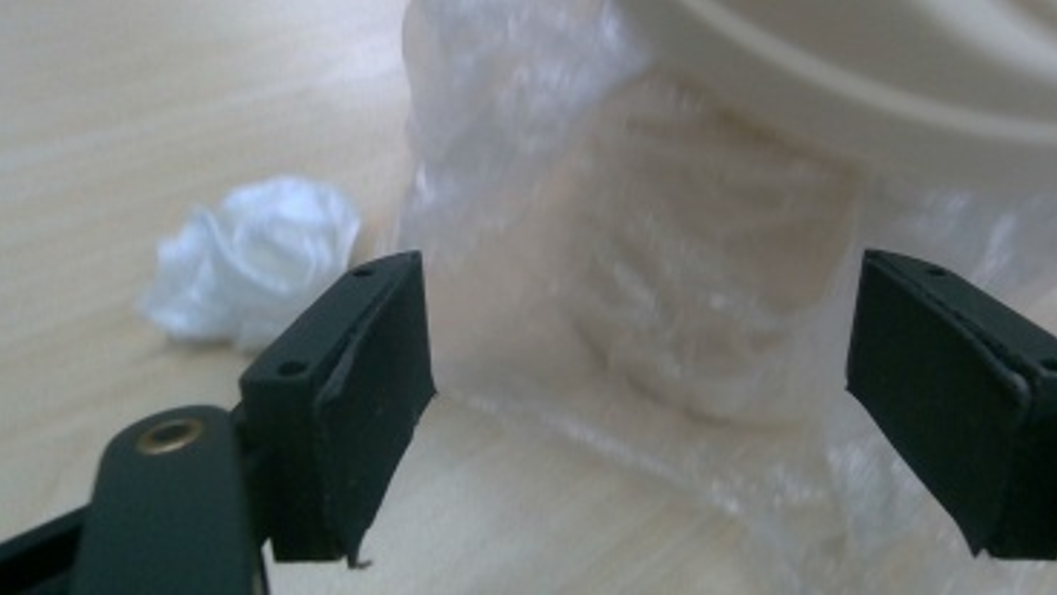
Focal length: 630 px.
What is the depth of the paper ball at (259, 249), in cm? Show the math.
True size ~ 7.4 cm
Edges: (170, 333), (330, 184)
Size in pixels = sqrt((330 - 170)**2 + (333 - 184)**2) = 219 px
Depth = focal length * true size / size in pixels = 630 * 7.4 / 219 = 21.3 cm
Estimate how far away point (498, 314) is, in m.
0.219
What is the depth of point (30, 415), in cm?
17.9
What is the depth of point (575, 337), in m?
0.218
